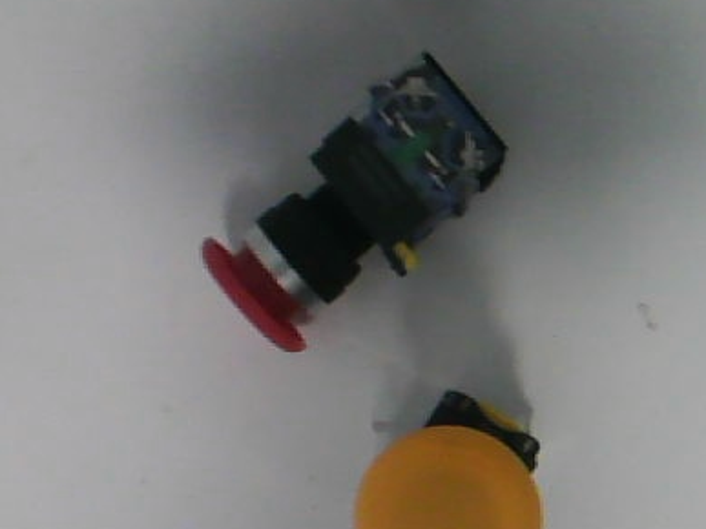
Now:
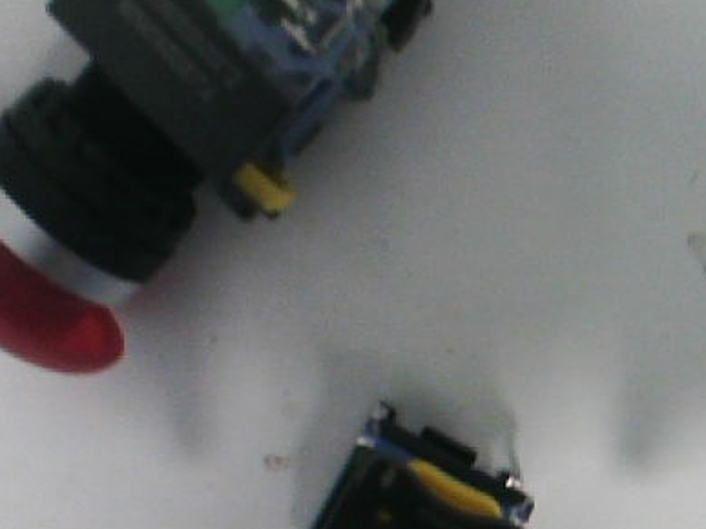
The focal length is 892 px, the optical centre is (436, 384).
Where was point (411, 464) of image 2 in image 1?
[476, 408]
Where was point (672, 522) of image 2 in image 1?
[625, 479]
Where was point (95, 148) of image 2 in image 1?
[322, 228]
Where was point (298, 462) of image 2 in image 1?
[394, 427]
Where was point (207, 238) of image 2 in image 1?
[356, 287]
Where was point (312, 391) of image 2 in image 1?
[409, 383]
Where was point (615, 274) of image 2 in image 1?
[595, 323]
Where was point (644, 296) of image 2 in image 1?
[612, 337]
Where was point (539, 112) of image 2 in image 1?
[555, 228]
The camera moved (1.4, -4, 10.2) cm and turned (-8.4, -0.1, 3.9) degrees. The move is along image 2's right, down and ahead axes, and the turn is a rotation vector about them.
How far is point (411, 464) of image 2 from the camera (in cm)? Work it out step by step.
Match in image 1: (476, 408)
Lens distortion: small
Without the rotation = (476, 408) rotated by (8.4, 0.1, -3.9) degrees = (475, 274)
Disparity in y = 274 − 464 = -190 px
Pixels from centre = 274 − 384 = -110 px
Depth = (focal length × move down − pixels from centre × move ahead) ÷ disparity = (892 × (-4) − (-110) × 10.2) ÷ (-190) = (-3568 − (-1122)) ÷ (-190) = -2446 ÷ (-190) = 12.9 cm
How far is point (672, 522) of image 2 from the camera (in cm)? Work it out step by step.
Match in image 1: (625, 479)
Lens distortion: small
Without the rotation = (625, 479) rotated by (8.4, 0.1, -3.9) degrees = (627, 335)
Disparity in y = 335 − 522 = -187 px
Pixels from centre = 335 − 384 = -49 px
Depth = (focal length × move down − pixels from centre × move ahead) ÷ disparity = (892 × (-4) − (-49) × 10.2) ÷ (-187) = (-3568 − (-499.8)) ÷ (-187) = -3068.2 ÷ (-187) = 16.4 cm
